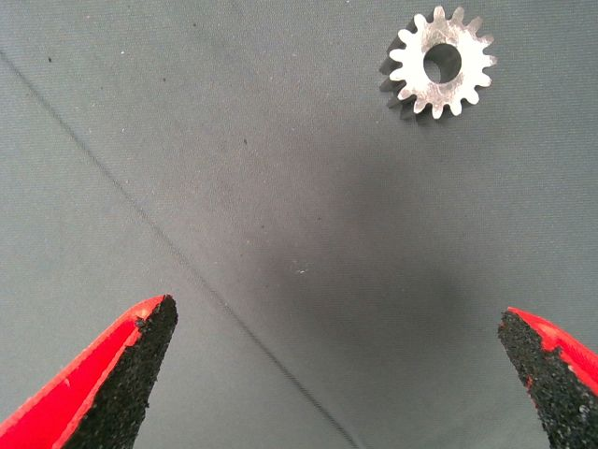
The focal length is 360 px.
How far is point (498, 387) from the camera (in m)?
0.193
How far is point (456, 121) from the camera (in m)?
0.169
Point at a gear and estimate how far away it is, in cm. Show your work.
Position in the image: (449, 32)
Edge pixels: (401, 63), (496, 59)
Apparent size = sqrt((496 - 401)^2 + (63 - 59)^2) = 95 px
True size: about 3.7 cm
Distance from the camera = focal length * true size / apparent size = 360 * 3.7 / 95 = 14.0 cm
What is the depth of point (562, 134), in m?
0.169
